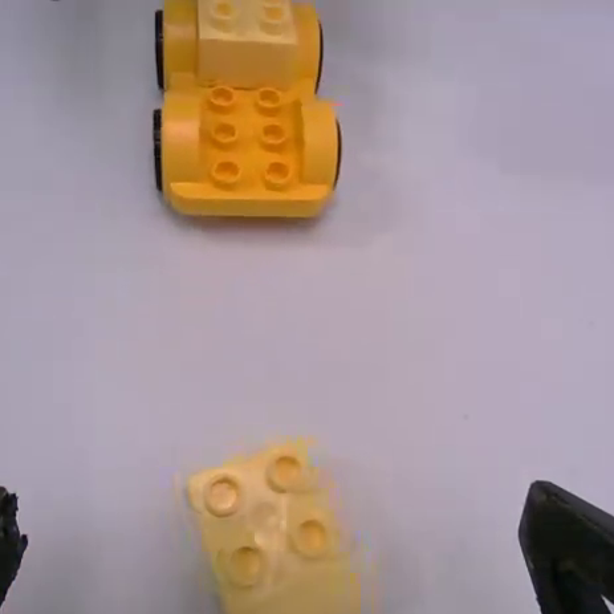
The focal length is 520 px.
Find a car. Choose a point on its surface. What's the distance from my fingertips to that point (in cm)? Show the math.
Where the fingertips would meet: pixel (270, 515), depth: about 9.5 cm
Car: pixel (244, 159), depth: about 16.8 cm
Forward = object depth - fingertip depth = 16.8 - 9.5 = 7.3 cm
Right of the fingertips: about -0.8 cm
Down from the fingertips: about -8.8 cm
Total distance = sqrt(forward^2 + right^2 + down^2) = sqrt(7.3^2 + (-0.8)^2 + (-8.8)^2) = 11.5 cm
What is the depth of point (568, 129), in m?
0.224
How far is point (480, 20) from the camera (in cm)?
24.7
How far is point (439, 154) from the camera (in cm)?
20.8
